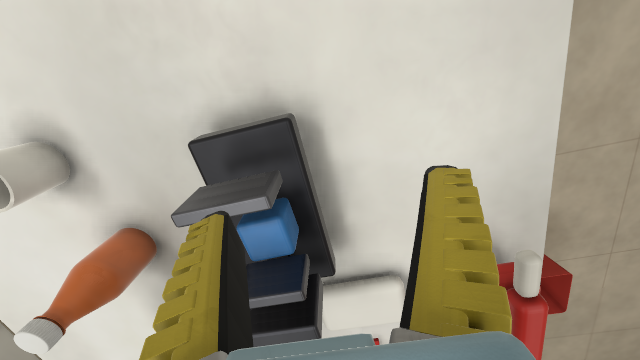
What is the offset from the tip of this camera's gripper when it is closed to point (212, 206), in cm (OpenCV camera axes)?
(-9.0, 0.3, 7.2)

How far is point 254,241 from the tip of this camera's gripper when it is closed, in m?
0.16

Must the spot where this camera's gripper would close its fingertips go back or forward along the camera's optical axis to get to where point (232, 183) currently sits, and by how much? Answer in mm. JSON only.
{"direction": "forward", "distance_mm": 109}

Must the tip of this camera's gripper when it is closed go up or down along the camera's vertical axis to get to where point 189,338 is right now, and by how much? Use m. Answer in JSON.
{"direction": "down", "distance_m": 0.024}

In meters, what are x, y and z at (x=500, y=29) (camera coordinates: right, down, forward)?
(0.188, -0.157, 0.275)

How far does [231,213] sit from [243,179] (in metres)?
0.05

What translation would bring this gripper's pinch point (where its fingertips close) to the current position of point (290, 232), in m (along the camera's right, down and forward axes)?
(-0.035, 0.038, 0.141)

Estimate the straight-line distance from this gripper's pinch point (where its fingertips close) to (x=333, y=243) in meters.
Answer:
0.27

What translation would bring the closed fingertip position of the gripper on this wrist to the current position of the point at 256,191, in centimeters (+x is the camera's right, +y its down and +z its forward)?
(-5.6, -0.9, 7.6)

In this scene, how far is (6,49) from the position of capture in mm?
301

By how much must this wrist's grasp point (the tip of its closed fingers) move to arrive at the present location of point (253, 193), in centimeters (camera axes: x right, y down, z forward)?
(-5.8, -0.7, 7.4)

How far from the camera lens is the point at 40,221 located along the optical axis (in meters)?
0.40

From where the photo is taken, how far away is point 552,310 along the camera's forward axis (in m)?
1.12

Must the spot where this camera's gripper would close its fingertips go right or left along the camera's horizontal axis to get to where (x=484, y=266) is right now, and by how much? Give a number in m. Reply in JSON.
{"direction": "right", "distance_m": 0.038}

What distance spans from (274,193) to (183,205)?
0.08 meters

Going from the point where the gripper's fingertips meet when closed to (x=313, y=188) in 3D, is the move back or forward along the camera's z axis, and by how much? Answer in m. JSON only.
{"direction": "forward", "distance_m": 0.180}

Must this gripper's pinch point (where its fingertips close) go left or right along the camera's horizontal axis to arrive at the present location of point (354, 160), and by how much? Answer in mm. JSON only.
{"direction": "right", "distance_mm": 41}

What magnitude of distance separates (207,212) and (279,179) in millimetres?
68

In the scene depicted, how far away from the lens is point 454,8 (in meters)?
0.27

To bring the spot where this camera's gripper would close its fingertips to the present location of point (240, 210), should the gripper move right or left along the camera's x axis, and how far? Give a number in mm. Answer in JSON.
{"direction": "left", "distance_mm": 67}
